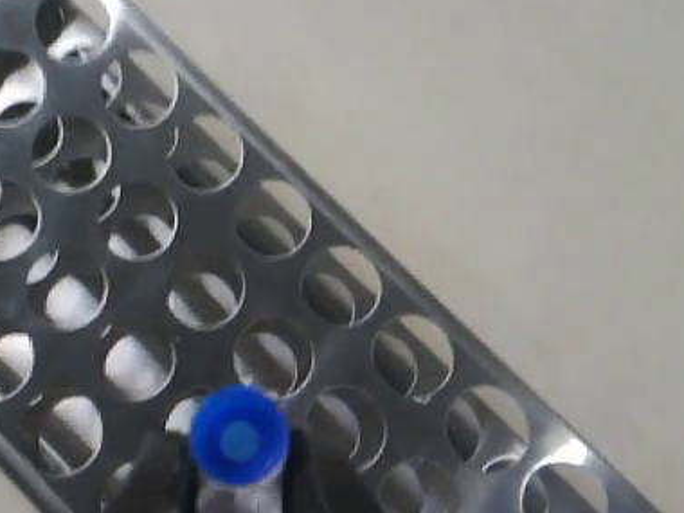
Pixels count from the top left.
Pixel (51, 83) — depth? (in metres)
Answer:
It's about 0.238 m away.
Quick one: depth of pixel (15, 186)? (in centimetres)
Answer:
Maybe 23.2 cm.
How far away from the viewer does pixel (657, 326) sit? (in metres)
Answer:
It's about 0.344 m away.
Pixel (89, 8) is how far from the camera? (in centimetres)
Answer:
Maybe 24.7 cm.
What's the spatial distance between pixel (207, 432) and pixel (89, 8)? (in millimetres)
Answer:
That's roughly 182 mm.
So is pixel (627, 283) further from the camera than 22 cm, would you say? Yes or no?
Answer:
Yes.
